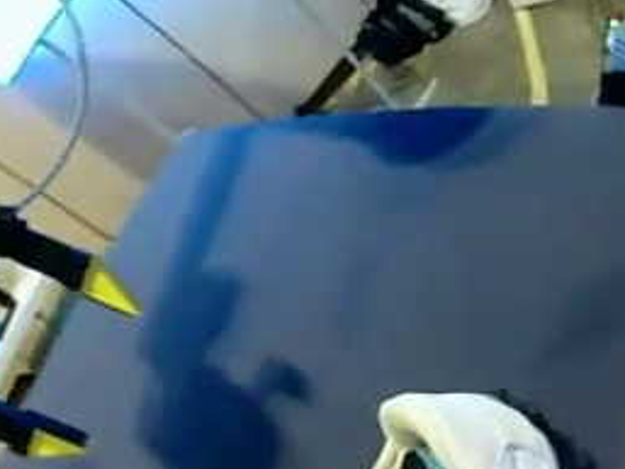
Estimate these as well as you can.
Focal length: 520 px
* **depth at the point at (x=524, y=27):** 178.3cm
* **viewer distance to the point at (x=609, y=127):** 32.3cm
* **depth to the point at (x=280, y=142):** 66.6cm
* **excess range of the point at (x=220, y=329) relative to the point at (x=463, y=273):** 16.4cm
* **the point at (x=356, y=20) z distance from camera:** 237.3cm
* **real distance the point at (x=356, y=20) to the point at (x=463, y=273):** 230.3cm
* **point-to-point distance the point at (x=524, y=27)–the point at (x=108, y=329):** 182.0cm
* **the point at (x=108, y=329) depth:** 71.9cm
